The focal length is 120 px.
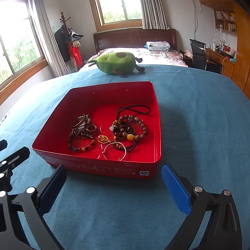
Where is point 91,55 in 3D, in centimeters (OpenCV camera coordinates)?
(-76.3, -170.3, 240.6)

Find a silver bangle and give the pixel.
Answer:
(114, 151)

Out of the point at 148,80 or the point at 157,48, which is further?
the point at 157,48

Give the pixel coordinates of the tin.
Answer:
[158,138]

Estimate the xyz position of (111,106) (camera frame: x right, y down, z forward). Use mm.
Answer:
(-38, -54, 351)

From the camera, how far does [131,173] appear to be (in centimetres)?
18.2

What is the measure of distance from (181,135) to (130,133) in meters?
0.121

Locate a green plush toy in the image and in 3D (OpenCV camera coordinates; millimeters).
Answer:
(117, 62), at (-28, -274, 469)

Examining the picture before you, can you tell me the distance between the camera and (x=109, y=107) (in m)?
0.350

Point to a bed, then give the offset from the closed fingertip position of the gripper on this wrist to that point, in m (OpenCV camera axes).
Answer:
[152, 52], offset (0.548, -1.372, 1.720)

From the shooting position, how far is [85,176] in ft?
0.688

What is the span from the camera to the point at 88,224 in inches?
5.59

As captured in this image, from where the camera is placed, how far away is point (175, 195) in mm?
75

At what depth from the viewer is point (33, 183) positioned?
7.65 inches

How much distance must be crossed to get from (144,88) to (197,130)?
17.9 cm

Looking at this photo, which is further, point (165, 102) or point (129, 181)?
point (165, 102)

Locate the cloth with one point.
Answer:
(200,123)

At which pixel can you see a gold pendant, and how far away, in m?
[103,138], 0.265 m

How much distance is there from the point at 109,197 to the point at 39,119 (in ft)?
1.261

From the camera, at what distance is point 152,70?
0.519 m

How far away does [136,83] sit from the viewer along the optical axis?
12.20 inches

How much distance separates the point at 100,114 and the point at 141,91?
0.440 ft

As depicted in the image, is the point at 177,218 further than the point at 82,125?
No
